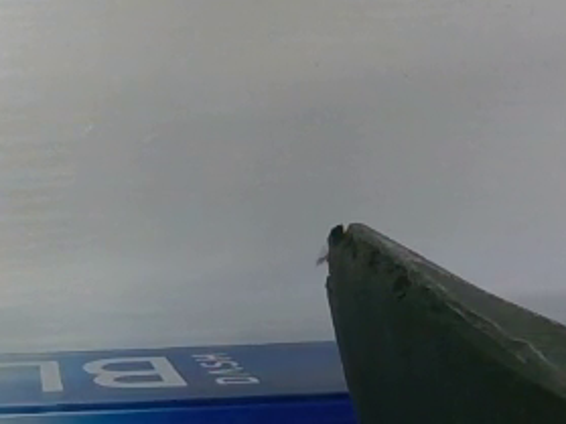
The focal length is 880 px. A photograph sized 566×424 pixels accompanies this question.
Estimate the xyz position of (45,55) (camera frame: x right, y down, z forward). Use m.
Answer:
(-0.059, -0.039, 0.211)

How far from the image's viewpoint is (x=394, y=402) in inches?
4.96

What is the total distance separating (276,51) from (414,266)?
0.378 feet

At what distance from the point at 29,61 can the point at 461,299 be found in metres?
0.14

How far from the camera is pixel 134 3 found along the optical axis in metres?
0.22

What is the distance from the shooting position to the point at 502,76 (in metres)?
0.25

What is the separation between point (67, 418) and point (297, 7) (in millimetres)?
122

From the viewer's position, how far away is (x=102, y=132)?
0.22 metres

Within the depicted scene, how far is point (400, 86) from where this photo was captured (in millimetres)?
240

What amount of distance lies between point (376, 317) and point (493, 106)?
13.1 centimetres

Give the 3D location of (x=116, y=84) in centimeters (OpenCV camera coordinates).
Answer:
(-4.2, -3.2, 21.7)

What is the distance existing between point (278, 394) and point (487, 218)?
0.10 m

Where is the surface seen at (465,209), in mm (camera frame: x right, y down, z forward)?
(46, -1, 246)

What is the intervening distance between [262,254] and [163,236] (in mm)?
26

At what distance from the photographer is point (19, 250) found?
0.693 ft

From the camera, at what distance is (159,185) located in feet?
0.73

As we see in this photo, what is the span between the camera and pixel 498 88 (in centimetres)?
24.8

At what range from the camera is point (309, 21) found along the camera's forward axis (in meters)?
0.23
